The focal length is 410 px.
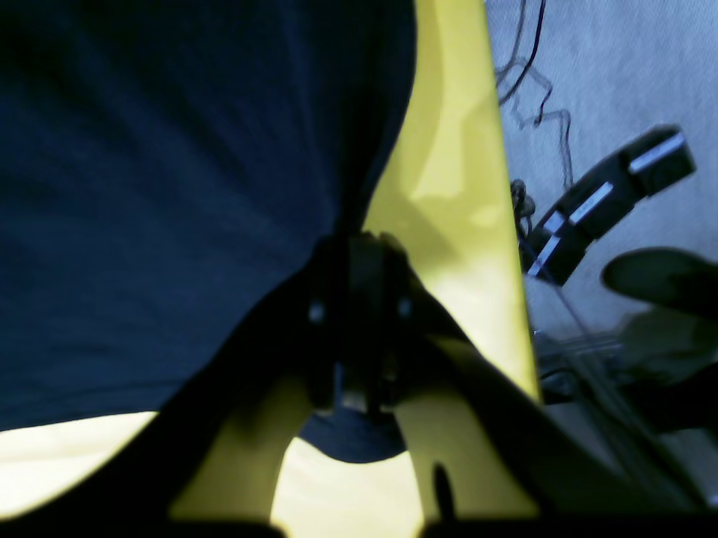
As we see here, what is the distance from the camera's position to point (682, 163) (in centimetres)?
86.7

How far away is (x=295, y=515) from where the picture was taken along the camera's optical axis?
265 millimetres

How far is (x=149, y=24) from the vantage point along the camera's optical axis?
0.155 meters

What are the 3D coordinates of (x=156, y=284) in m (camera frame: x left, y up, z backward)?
(0.100, -0.008, -0.199)

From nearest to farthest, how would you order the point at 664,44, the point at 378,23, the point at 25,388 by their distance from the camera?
1. the point at 378,23
2. the point at 25,388
3. the point at 664,44

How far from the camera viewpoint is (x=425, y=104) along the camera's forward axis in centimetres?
16.8

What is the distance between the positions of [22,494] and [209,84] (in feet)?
1.036

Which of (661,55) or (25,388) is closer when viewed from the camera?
(25,388)

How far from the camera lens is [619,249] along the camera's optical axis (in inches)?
38.05

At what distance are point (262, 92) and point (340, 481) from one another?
0.223 meters

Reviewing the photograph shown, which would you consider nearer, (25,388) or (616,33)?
(25,388)

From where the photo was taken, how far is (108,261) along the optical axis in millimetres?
197

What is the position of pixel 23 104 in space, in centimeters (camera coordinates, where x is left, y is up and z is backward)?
(14.4, 7.1, -17.0)

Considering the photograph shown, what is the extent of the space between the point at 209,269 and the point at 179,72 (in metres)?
0.085

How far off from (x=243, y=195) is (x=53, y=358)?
160 mm

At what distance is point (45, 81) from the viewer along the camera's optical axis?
166mm

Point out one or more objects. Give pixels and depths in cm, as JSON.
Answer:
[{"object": "dark fabric", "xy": [90, 209], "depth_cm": 18.8}]

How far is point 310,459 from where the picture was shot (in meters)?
0.246
